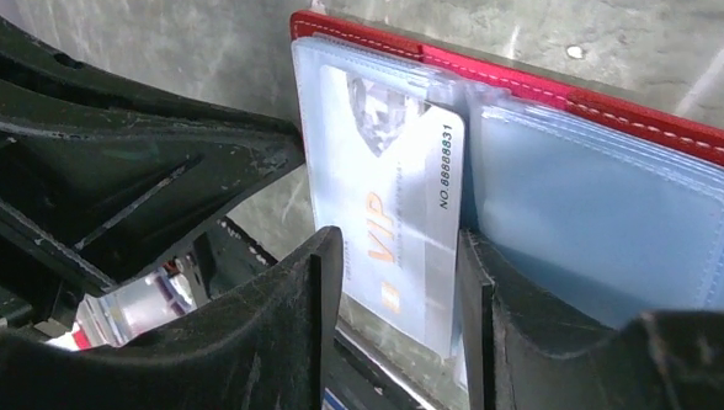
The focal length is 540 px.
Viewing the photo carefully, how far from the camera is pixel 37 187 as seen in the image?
0.18 meters

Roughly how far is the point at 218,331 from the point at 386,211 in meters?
0.09

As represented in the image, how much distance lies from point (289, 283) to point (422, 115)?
5.6cm

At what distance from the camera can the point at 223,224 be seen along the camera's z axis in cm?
32.2

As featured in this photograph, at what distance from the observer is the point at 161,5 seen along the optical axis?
26.4 centimetres

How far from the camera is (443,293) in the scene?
0.519ft

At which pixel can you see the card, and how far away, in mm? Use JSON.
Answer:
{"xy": [400, 191], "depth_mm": 153}

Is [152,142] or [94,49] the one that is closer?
[152,142]

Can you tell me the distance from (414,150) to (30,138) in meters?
0.12

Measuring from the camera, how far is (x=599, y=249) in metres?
0.11

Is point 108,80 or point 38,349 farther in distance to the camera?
point 108,80

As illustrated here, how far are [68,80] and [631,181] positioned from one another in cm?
16.9

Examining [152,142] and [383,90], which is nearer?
[383,90]

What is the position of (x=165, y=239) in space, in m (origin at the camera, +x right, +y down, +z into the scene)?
(-0.070, 0.012, 0.202)

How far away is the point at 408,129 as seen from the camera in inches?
5.50

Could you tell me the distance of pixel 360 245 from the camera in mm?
180

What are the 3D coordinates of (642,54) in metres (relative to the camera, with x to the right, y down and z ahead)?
(0.053, -0.028, 0.094)

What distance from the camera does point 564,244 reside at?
11.7cm
